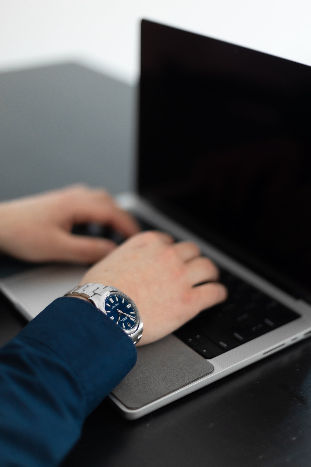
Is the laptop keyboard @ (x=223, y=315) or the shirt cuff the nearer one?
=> the shirt cuff
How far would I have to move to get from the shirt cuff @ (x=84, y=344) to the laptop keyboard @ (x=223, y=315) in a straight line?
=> 0.162 m
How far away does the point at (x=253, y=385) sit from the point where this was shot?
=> 0.592 m
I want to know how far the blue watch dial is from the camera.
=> 0.592 m
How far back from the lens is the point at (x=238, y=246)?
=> 0.746 m
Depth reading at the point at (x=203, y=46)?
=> 0.708 m
